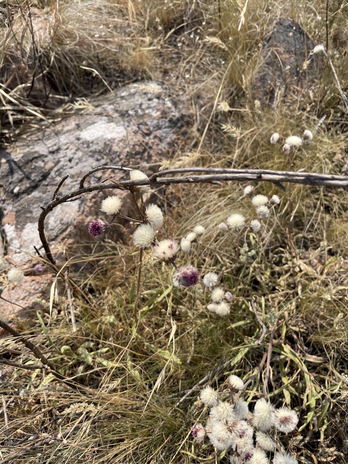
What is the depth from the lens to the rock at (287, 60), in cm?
64.6
